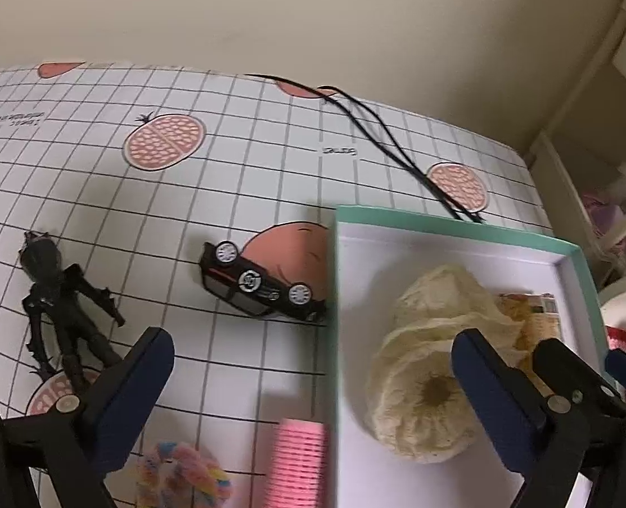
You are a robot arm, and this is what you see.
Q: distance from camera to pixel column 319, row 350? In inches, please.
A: Its depth is about 7.6 in.
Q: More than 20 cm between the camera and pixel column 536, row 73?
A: Yes.
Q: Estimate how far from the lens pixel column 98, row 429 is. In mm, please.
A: The depth is 61 mm.
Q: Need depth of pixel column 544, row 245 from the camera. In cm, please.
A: Maybe 24.8 cm.
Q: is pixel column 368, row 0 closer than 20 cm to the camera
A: No.
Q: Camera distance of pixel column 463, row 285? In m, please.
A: 0.196 m, roughly.
